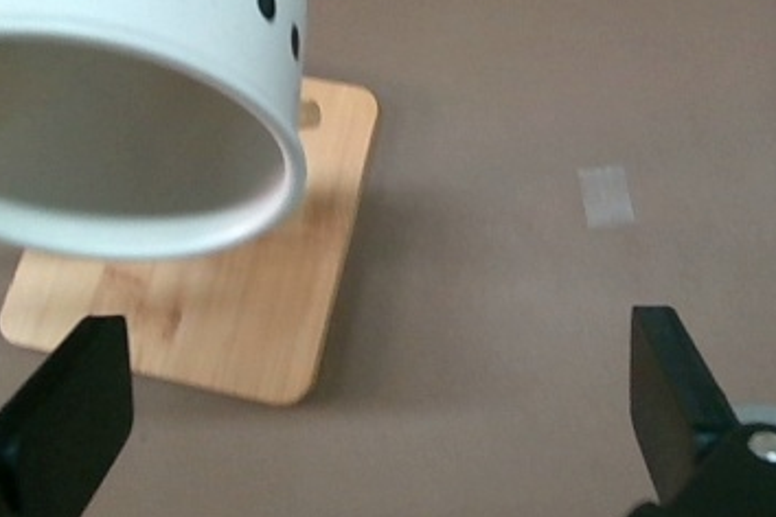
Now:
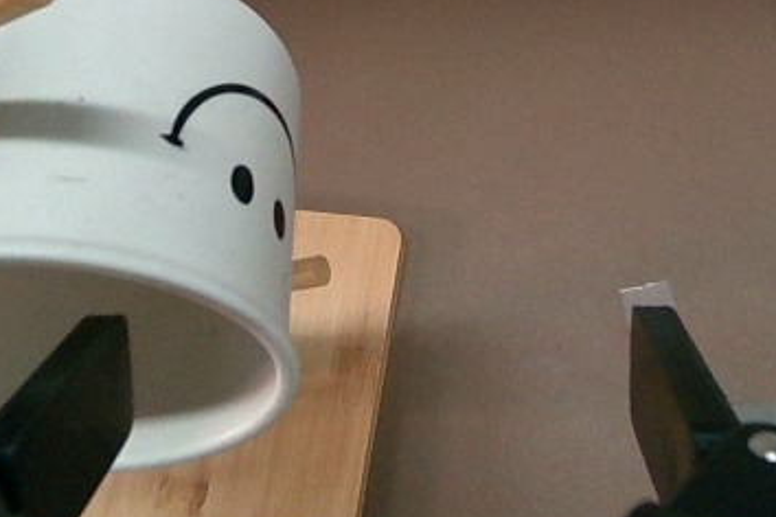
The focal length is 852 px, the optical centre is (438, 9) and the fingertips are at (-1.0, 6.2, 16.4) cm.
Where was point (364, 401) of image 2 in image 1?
[332, 252]
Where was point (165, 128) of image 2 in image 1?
out of view
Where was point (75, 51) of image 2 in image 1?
out of view
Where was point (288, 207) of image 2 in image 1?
[302, 34]
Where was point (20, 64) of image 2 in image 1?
out of view
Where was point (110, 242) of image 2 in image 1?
[152, 32]
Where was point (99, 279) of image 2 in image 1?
[140, 63]
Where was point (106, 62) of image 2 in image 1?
out of view
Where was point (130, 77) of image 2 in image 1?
out of view
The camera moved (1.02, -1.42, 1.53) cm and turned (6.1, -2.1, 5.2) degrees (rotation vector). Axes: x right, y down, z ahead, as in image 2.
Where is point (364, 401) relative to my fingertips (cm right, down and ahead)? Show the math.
In image 1: (332, 252)
Lens distortion: too large to triangulate
Depth by eye ~ 38.9 cm
Right of the camera ~ -3.4 cm
Down from the camera ~ 18.1 cm
From the fingertips = (right, down, depth) - fingertips = (-3.4, 18.1, 38.9) - (-1.0, 6.2, 16.4) = (-2.4, 11.9, 22.5) cm
Between the fingers? no
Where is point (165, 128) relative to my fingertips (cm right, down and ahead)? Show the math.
In image 1: out of view, so can't triangulate
Depth by eye ~ 16.9 cm
Right of the camera = (x - centre x) * depth / focal length = (165 - 438) * 16.9 / 852 = -5.4 cm
Down from the camera = (y - centre y) * depth / focal length = (128 - 9) * 16.9 / 852 = 2.4 cm
From the fingertips = (right, down, depth) - fingertips = (-5.4, 2.4, 16.9) - (-1.0, 6.2, 16.4) = (-4.4, -3.8, 0.5) cm
Between the fingers? no
